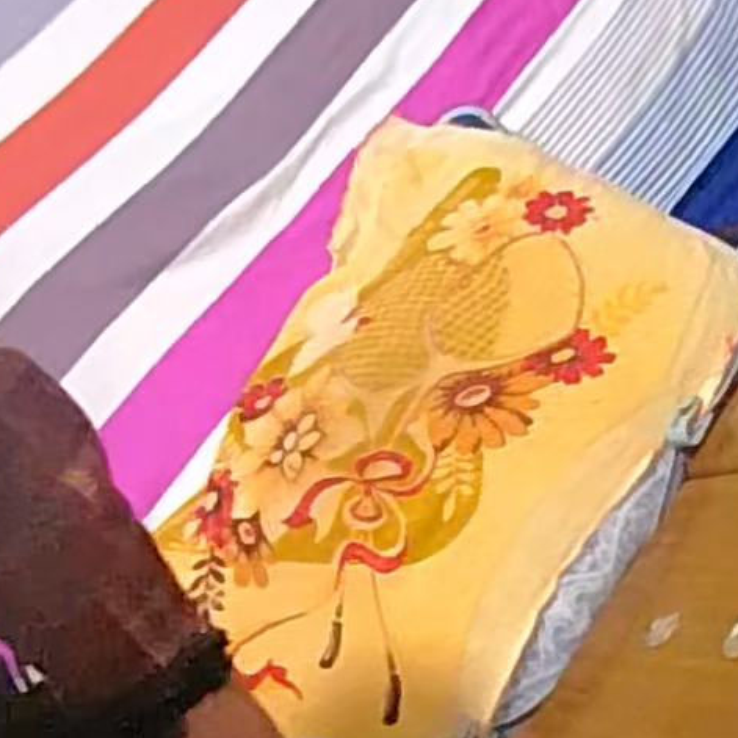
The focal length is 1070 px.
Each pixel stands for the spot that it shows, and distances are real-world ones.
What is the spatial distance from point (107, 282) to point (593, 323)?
0.505 m

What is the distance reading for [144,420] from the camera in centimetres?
103.6

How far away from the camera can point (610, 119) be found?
4.095 feet

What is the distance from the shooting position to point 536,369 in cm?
95.2

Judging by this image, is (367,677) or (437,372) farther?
(437,372)

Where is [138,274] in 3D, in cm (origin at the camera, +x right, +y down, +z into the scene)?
(-24.6, -10.0, 113.8)

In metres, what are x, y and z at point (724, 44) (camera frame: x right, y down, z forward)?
(0.413, -0.378, 1.314)

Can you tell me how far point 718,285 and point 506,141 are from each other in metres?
0.268

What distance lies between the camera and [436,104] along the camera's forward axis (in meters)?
1.226

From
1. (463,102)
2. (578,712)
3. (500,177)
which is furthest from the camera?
(463,102)

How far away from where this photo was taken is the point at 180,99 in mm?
1252

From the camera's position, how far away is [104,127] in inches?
48.67

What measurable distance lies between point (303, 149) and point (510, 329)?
14.48 inches

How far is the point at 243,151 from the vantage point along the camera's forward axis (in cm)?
121.0

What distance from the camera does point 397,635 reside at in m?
0.871

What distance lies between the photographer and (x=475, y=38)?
1.258 m

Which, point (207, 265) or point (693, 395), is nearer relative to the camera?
point (693, 395)

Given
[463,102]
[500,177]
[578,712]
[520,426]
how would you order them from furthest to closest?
[463,102] → [500,177] → [520,426] → [578,712]

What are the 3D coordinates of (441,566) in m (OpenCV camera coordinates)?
(0.059, 0.164, 0.894)

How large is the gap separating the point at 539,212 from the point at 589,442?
9.18 inches

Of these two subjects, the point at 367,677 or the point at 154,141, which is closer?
the point at 367,677

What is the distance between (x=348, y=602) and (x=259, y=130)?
1.938 ft

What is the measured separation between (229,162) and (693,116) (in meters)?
0.525
